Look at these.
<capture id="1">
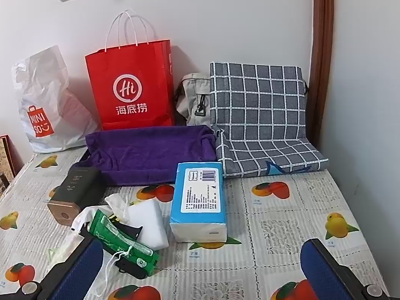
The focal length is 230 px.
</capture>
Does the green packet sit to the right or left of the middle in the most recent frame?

left

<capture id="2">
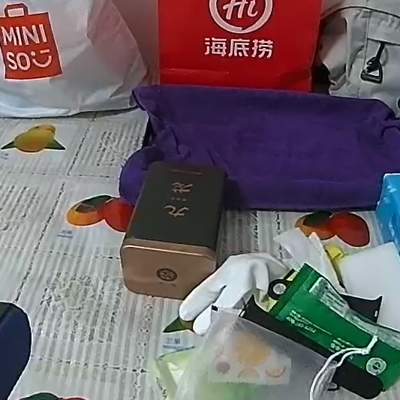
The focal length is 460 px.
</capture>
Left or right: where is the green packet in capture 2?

right

